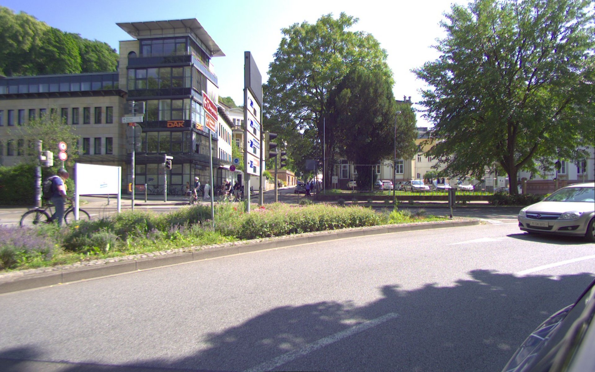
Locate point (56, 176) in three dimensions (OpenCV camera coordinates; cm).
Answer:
(-703, -16, 914)

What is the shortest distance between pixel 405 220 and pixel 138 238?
26.9 ft

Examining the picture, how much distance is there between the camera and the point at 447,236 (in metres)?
8.51

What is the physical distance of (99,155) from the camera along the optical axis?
34.0 m

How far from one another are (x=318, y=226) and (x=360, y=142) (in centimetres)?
1999

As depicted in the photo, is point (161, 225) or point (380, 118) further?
point (380, 118)

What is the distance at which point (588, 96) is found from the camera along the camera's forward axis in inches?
697

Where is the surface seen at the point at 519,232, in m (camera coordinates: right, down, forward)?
(6.71, 1.43, 9.13)

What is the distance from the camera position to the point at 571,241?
25.3ft

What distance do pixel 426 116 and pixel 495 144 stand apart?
5.74 meters

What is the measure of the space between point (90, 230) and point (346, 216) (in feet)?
21.8

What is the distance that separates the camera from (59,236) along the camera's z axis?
22.0ft

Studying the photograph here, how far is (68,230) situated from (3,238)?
132cm

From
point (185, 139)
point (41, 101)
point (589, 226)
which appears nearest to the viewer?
point (589, 226)

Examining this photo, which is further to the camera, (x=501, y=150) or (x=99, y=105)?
(x=99, y=105)

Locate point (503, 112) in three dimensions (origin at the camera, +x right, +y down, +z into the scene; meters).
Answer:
(13.48, -4.29, 19.72)

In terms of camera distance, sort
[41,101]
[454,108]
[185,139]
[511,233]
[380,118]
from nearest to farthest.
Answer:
[511,233]
[454,108]
[380,118]
[185,139]
[41,101]

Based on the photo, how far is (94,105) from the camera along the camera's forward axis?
112 ft

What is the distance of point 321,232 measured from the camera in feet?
27.6

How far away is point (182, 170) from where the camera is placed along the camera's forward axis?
32.2 m

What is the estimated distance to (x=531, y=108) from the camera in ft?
62.2

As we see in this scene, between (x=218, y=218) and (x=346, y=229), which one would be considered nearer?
(x=218, y=218)

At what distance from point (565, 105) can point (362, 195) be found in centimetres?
1529
